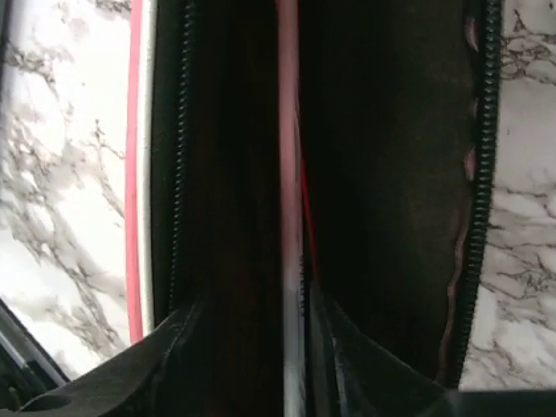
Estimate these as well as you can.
Which object, the spot at pixel (482,371) or the spot at pixel (65,302), has more distance to the camera? Answer: spot at pixel (65,302)
From where the camera sits, does the spot at pixel (401,366) lie nearer than the spot at pixel (510,358)? Answer: Yes
Depth difference? the spot at pixel (530,317) vs. the spot at pixel (348,373). In centimeters, please. Number only. Answer: 15.2
